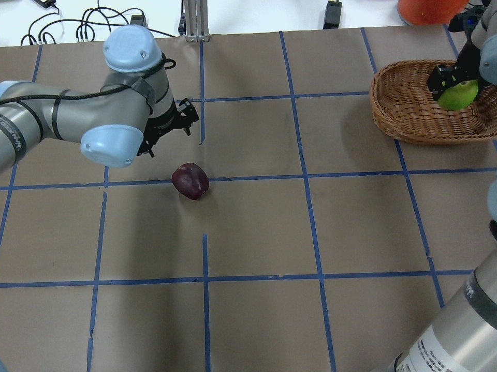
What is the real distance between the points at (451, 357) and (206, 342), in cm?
45.3
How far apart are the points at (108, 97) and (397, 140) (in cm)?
73.9
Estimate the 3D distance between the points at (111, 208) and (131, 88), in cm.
43.5
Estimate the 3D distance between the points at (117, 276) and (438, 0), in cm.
116.8
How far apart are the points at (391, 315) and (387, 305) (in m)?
0.022
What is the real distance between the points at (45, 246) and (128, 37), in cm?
54.8
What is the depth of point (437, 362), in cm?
39.0
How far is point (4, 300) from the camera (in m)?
0.793
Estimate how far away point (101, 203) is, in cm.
87.1
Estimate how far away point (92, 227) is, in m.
0.851
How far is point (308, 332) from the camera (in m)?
0.730
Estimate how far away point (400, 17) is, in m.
1.162
